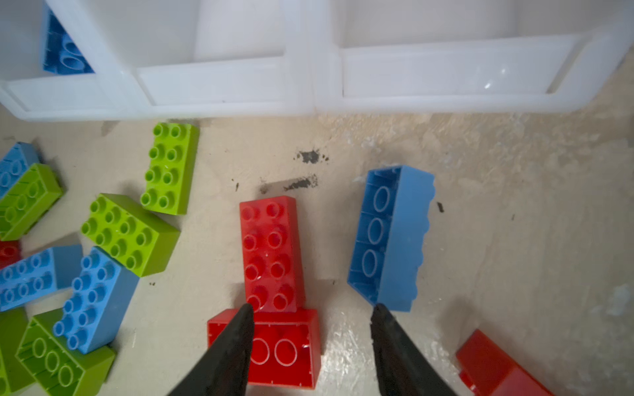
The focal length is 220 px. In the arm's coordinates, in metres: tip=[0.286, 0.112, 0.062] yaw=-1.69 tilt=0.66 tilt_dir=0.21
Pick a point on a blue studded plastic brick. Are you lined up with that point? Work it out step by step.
Blue studded plastic brick: at (399, 188)
Spot straight below the gripper: (330, 291)
Offset right in the image ≈ 0.040 m
Offset up in the image ≈ 0.054 m
Image right, in the arm's axes = (cos(yaw), sin(yaw)) = (cos(-1.69), sin(-1.69)) = (-0.119, -0.993)
Image up, in the arm's axes = (-sin(yaw), cos(yaw)) = (0.993, -0.119)
Move = offset right × image right + offset up × image up = 0.040 × (-0.119, -0.993) + 0.054 × (0.993, -0.119) = (0.049, -0.046) m
New position = tip + move = (0.286, 0.112) + (0.049, -0.046) = (0.335, 0.066) m
Distance to move = √(0.049² + (-0.046)²) = 0.067 m
Lined up (within 0.02 m)? 0.067 ≥ 0.02, so no
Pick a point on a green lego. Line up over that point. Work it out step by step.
Green lego: at (126, 230)
Spot straight below the gripper: (330, 291)
Offset right in the image ≈ -0.140 m
Offset up in the image ≈ 0.038 m
Image right, in the arm's axes = (cos(yaw), sin(yaw)) = (cos(-1.69), sin(-1.69)) = (-0.119, -0.993)
Image up, in the arm's axes = (-sin(yaw), cos(yaw)) = (0.993, -0.119)
Move = offset right × image right + offset up × image up = -0.140 × (-0.119, -0.993) + 0.038 × (0.993, -0.119) = (0.054, 0.134) m
New position = tip + move = (0.286, 0.112) + (0.054, 0.134) = (0.340, 0.246) m
Distance to move = √(0.054² + 0.134²) = 0.144 m
Lined up to begin with (within 0.02 m)? 0.144 ≥ 0.02, so no
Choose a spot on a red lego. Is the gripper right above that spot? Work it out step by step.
Red lego: at (492, 374)
Spot straight below the gripper: (330, 291)
Offset right in the image ≈ 0.075 m
Offset up in the image ≈ -0.023 m
Image right, in the arm's axes = (cos(yaw), sin(yaw)) = (cos(-1.69), sin(-1.69)) = (-0.119, -0.993)
Image up, in the arm's axes = (-sin(yaw), cos(yaw)) = (0.993, -0.119)
Move = offset right × image right + offset up × image up = 0.075 × (-0.119, -0.993) + (-0.023) × (0.993, -0.119) = (-0.032, -0.072) m
New position = tip + move = (0.286, 0.112) + (-0.032, -0.072) = (0.254, 0.040) m
Distance to move = √((-0.032)² + (-0.072)²) = 0.079 m
Lined up (within 0.02 m)? 0.079 ≥ 0.02, so no
